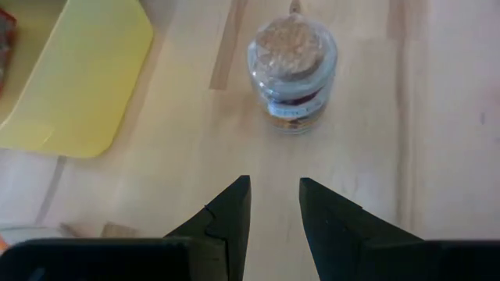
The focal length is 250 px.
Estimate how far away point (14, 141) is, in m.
0.111
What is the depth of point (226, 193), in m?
0.087
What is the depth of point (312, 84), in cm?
10.6
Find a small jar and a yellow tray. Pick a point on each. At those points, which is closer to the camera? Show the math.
Small jar: pixel (292, 49), depth ≈ 10.2 cm
Yellow tray: pixel (86, 37), depth ≈ 12.9 cm
Depths: 10.2 < 12.9
Closer: small jar
